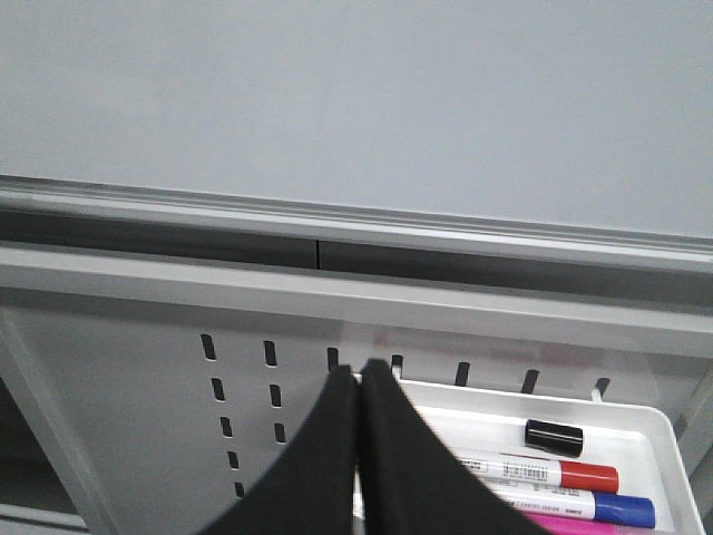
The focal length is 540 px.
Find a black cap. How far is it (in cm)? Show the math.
Position in the image: (556, 436)
Opposite edges: (551, 452), (556, 424)
Apparent size = sqrt((556 - 551)**2 + (452 - 424)**2) = 28 px
Real size ~ 1.7 cm
Distance = focal length * real size / apparent size = 540 * 1.7 / 28 = 32.8 cm
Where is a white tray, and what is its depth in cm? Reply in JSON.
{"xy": [624, 418], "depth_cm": 34.6}
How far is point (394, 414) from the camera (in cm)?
9.0
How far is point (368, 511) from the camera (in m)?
0.093
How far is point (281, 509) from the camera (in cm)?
6.6
